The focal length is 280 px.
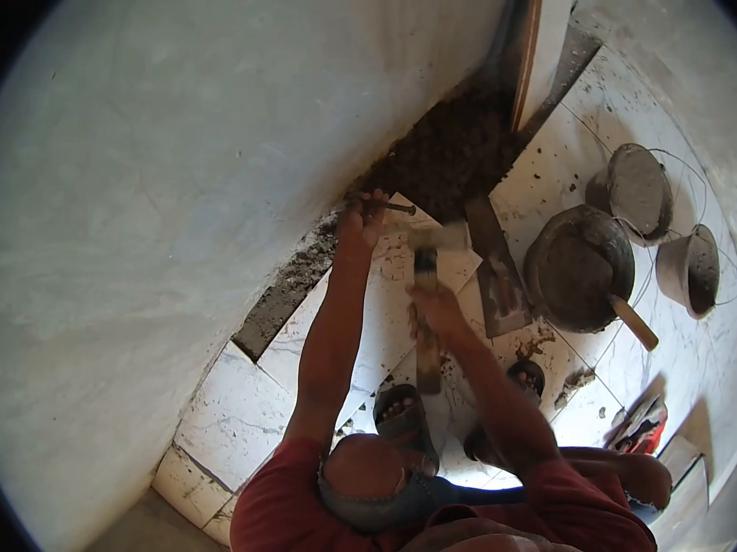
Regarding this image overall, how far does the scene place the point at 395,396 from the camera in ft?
1.868

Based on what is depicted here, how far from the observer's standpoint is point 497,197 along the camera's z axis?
54.7 cm

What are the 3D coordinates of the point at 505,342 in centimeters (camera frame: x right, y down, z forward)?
(29.6, 14.3, 55.1)

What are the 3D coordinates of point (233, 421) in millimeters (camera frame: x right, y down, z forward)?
(-375, 387, 631)

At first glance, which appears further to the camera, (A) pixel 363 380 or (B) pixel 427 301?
(A) pixel 363 380

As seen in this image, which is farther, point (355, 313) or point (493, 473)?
point (493, 473)

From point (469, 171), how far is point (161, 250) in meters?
0.549

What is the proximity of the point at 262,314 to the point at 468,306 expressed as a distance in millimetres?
455

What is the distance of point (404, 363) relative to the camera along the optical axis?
0.577 metres

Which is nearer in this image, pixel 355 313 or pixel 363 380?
pixel 355 313

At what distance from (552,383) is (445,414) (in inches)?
10.89

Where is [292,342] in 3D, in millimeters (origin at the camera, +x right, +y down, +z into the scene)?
(-169, 145, 600)

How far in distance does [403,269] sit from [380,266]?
4.8 cm

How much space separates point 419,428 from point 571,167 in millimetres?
705

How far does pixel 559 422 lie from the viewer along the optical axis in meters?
0.542

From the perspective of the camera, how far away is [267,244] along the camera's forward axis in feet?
1.317

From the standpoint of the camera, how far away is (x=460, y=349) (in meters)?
0.372

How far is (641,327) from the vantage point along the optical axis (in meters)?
0.319

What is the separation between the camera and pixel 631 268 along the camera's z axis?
0.371 m

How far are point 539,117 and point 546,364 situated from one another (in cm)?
63.1

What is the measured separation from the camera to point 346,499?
0.201 metres
